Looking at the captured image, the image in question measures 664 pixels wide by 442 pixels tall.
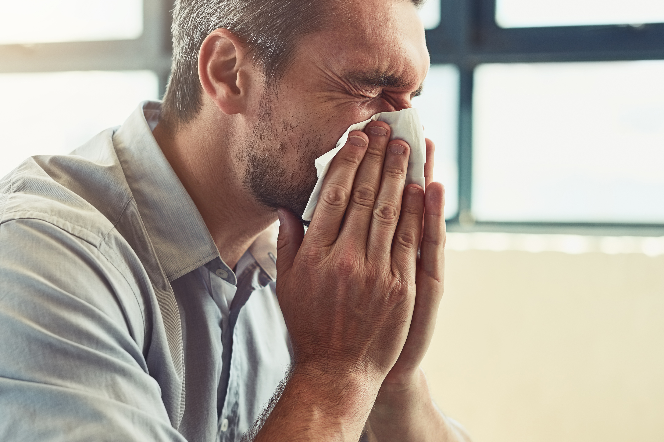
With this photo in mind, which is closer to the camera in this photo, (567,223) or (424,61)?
(424,61)

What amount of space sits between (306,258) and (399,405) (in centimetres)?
21

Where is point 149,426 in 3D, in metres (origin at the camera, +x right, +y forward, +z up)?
(-0.14, 0.88, -0.16)

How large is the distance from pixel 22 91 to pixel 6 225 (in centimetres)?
220

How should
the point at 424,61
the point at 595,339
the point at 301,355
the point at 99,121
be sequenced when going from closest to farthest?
the point at 301,355 → the point at 424,61 → the point at 595,339 → the point at 99,121

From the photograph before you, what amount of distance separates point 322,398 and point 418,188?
28 cm

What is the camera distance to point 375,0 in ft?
3.97

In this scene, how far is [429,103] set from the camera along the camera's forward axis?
273 cm

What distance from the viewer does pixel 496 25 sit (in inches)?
106

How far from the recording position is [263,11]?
3.99 feet

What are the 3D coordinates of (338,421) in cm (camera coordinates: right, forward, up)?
(1, 99, -18)

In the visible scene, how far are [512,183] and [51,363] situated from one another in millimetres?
1938

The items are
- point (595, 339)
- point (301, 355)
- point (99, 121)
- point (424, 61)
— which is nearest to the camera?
point (301, 355)

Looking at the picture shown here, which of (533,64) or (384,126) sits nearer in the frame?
(384,126)

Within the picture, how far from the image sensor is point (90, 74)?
2.99m

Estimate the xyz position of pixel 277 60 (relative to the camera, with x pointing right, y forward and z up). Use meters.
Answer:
(-0.06, 1.21, 0.18)

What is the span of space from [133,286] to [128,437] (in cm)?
20

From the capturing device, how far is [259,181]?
121 cm

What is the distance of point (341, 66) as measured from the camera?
1197 millimetres

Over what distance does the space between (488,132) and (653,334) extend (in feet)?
2.11

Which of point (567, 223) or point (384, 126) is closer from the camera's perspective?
point (384, 126)

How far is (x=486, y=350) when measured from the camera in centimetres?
250

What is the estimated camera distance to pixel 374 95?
3.99 feet
